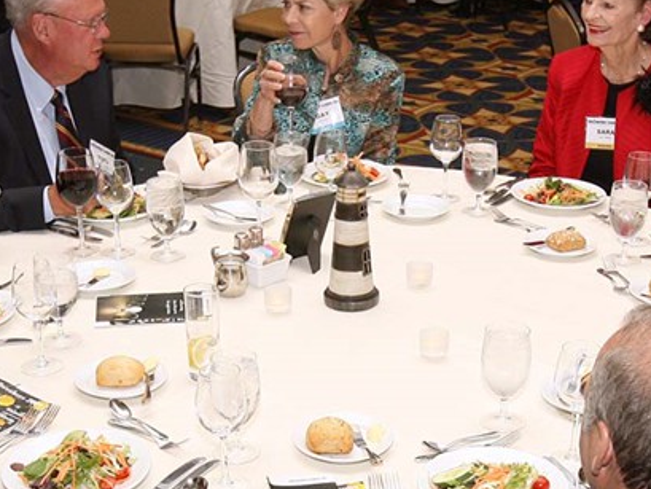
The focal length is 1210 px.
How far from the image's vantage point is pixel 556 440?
2196 millimetres

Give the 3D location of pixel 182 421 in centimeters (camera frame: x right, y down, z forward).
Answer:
(-27, 33, 226)

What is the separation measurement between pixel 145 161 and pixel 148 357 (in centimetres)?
377

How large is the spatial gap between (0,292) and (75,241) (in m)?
0.38

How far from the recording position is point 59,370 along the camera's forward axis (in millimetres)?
2443

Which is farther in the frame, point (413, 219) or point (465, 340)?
point (413, 219)

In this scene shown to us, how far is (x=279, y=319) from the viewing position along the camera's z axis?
2.65m

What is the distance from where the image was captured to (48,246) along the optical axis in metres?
3.03

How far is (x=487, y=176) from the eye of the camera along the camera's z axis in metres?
3.14

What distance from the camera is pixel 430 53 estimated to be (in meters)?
8.30

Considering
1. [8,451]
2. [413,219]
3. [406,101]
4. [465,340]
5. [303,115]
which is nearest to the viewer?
[8,451]

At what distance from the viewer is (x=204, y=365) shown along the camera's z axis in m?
2.32

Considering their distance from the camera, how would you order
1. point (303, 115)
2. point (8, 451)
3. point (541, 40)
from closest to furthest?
point (8, 451), point (303, 115), point (541, 40)

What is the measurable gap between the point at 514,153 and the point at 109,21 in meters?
2.18

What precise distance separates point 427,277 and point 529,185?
0.74 meters

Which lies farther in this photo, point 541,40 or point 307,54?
point 541,40

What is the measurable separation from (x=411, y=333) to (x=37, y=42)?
1556mm

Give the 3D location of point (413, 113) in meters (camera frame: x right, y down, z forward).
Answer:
(0.50, -0.73, 6.88)

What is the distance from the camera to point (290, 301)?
2.70 metres

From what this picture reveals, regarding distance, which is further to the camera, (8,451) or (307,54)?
(307,54)

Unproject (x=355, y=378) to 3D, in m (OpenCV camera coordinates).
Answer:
(0.06, 0.27, 2.40)

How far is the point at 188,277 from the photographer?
287 cm

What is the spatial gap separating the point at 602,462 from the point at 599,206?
1.79m
